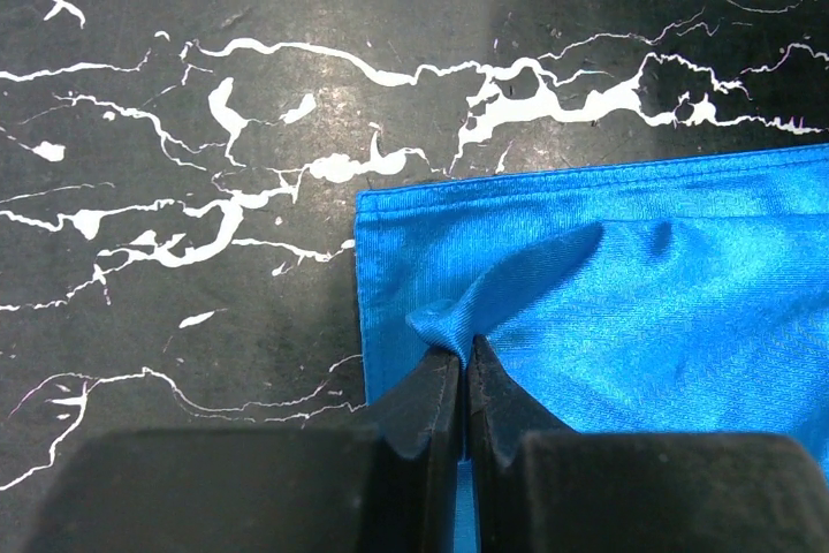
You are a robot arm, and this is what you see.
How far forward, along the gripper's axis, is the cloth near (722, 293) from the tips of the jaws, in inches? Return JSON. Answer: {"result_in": 0.9}
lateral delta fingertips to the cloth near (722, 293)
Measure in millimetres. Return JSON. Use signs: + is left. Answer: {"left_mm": -88}
